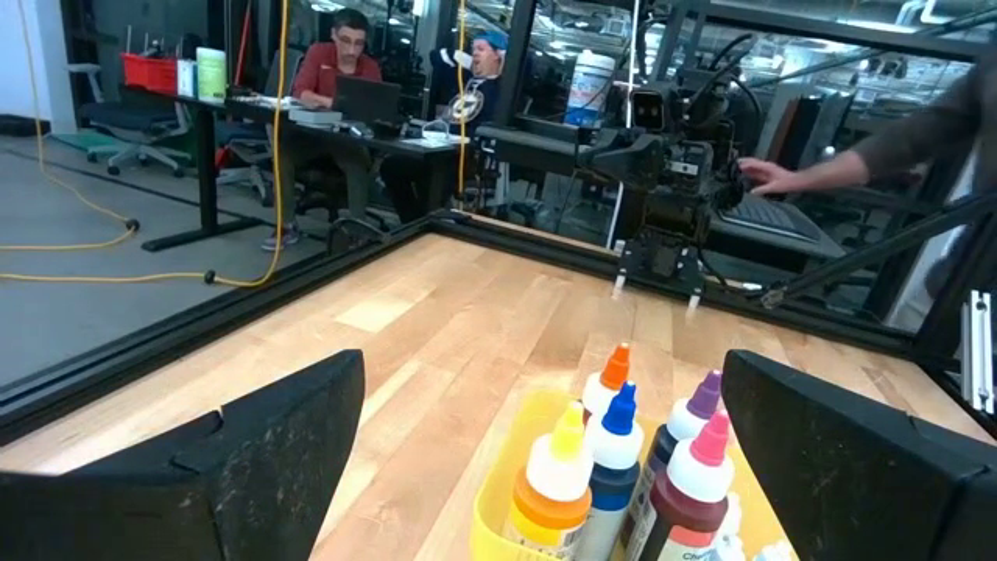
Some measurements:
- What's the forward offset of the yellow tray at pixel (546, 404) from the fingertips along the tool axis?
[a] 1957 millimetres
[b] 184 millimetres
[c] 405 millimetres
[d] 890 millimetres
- [b] 184 millimetres
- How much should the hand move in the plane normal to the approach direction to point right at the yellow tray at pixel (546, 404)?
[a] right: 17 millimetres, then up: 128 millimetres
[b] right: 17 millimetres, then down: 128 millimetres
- [b] right: 17 millimetres, then down: 128 millimetres
